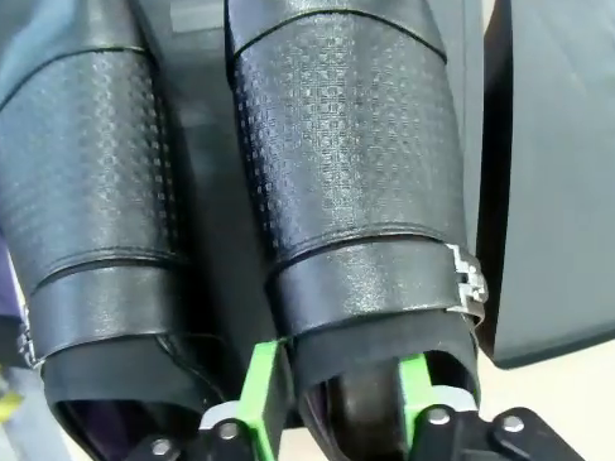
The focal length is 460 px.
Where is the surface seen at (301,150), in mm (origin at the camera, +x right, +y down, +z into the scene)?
(-2, -25, 142)

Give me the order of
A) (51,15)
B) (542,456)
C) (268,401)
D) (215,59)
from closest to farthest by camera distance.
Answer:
(542,456)
(268,401)
(51,15)
(215,59)

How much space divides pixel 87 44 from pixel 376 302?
13.3 centimetres

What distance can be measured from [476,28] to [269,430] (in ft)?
0.60

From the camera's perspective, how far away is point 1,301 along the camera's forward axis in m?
0.71

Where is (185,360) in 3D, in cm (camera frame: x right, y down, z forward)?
(-3.9, 4.1, 13.7)

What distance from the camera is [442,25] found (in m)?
0.18

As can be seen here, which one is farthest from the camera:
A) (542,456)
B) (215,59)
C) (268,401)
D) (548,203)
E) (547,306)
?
(547,306)

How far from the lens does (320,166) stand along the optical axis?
140 mm

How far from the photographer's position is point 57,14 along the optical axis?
141 mm

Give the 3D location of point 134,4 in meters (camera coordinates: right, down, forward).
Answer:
(-0.070, -0.089, 0.157)

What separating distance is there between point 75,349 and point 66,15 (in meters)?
0.12

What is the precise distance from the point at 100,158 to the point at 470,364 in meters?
0.14

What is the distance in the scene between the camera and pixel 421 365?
0.13 m

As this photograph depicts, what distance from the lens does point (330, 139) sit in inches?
5.50

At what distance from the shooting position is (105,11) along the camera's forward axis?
0.474 feet

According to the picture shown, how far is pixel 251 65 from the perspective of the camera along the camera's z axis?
0.15 metres

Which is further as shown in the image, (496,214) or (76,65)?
(496,214)

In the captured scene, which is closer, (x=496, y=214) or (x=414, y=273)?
(x=414, y=273)

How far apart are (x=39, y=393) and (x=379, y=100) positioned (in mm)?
1543

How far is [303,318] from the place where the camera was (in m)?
0.14

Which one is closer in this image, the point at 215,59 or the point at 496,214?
the point at 215,59
